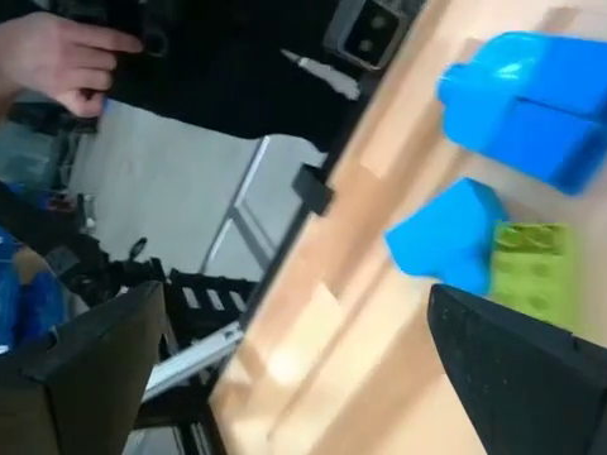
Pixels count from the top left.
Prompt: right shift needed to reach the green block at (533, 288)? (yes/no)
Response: Yes.

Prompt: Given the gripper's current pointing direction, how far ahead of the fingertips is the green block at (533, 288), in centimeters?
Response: 8.3 cm.

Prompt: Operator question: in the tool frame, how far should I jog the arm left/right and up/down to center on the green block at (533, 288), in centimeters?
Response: Right 12.5 cm, down 4.2 cm.

